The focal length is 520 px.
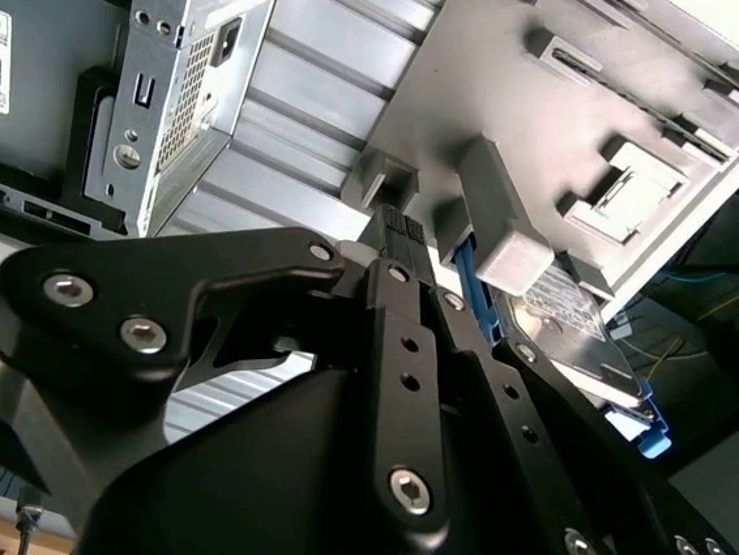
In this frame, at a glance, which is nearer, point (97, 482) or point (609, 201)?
point (97, 482)

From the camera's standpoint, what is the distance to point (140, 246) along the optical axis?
0.283ft

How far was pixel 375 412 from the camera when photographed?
75mm

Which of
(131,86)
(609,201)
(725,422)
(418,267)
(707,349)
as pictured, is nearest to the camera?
(418,267)

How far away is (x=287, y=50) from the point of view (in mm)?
324

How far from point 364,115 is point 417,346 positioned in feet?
0.91

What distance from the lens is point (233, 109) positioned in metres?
0.34

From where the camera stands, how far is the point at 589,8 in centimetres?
29.7

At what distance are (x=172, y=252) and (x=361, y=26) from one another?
273 millimetres

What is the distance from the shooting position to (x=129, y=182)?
0.19 m

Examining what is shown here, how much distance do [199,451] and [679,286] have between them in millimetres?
1536

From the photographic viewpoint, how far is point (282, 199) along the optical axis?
0.38 meters

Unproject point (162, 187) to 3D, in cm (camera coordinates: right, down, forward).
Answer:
(-10.5, -4.6, 26.0)

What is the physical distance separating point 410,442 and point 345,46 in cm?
30.1

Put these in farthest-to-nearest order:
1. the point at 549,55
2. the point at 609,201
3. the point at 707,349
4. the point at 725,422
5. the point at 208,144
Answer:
the point at 725,422 → the point at 707,349 → the point at 609,201 → the point at 208,144 → the point at 549,55

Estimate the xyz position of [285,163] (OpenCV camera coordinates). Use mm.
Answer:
(-60, -81, 367)

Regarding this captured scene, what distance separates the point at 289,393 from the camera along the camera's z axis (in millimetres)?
80

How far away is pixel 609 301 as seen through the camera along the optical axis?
37.5cm

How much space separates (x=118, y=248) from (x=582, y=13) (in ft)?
1.03

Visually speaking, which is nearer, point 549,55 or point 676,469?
point 549,55

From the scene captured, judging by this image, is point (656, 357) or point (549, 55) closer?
point (549, 55)

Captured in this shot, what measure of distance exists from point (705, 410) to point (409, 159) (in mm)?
1717

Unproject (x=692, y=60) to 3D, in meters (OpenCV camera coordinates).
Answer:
(0.198, -0.133, 0.316)
